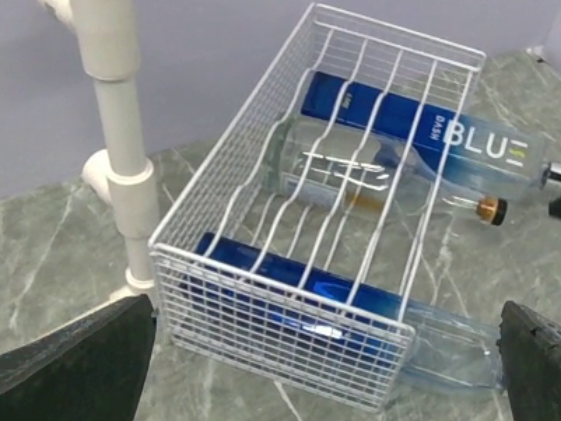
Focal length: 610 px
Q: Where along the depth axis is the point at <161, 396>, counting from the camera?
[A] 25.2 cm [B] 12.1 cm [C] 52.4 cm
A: [C] 52.4 cm
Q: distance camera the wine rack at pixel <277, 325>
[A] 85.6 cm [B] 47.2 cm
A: [B] 47.2 cm
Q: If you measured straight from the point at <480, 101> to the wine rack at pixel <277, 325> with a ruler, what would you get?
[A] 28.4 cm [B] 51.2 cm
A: [B] 51.2 cm
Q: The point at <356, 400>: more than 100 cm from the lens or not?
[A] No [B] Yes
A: [A] No
